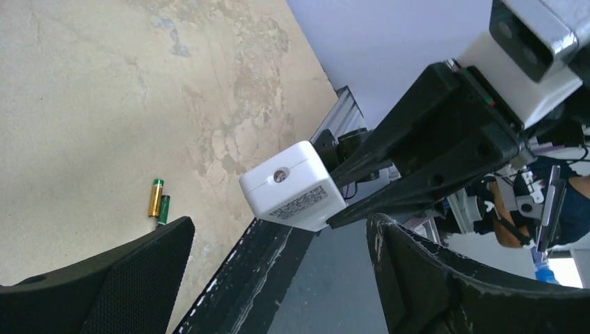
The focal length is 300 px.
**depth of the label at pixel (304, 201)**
5.4 inches

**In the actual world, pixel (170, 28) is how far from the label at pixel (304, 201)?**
15.0 inches

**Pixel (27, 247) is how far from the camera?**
9.6 inches

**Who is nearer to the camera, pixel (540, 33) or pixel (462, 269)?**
pixel (462, 269)

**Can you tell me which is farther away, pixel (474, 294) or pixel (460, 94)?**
pixel (460, 94)

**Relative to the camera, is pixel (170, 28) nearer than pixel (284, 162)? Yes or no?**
no

